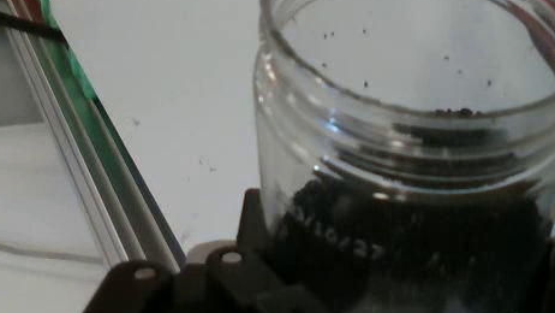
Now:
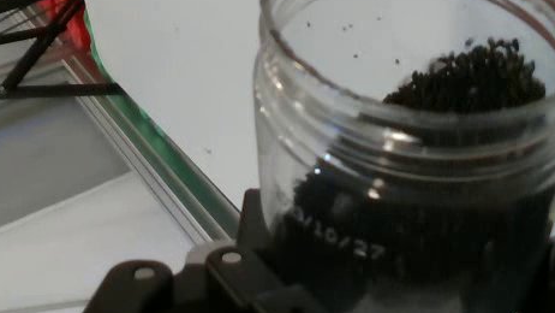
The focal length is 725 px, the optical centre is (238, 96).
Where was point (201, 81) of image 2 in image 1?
[152, 50]
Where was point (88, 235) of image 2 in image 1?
out of view
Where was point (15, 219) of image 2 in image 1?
out of view
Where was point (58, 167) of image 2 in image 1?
out of view
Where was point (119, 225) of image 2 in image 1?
[14, 172]
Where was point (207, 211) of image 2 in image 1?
[110, 183]
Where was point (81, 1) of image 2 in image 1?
out of view
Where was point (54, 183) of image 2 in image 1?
out of view
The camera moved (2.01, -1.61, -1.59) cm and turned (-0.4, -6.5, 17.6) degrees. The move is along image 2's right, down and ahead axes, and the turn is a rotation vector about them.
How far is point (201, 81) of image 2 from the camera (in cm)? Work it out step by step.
Same point in image 1: (152, 50)
Lens distortion: small
Corrected for the turn = (152, 50) rotated by (0.4, 6.5, -17.6) degrees = (223, 61)
Parallax in x = 223 - 201 = 22 px
Pixels from centre = 223 - 238 = -15 px
Depth = (focal length * move right - pixels from centre * move ahead) / parallax = (725 * 2.01 - (-15) * (-1.59)) / 22 = (1457.25 - 23.85) / 22 = 1433.4 / 22 = 65.2 cm
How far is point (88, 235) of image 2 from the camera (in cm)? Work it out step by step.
Same point in image 1: out of view, so can't triangulate
Depth ~ 96.0 cm
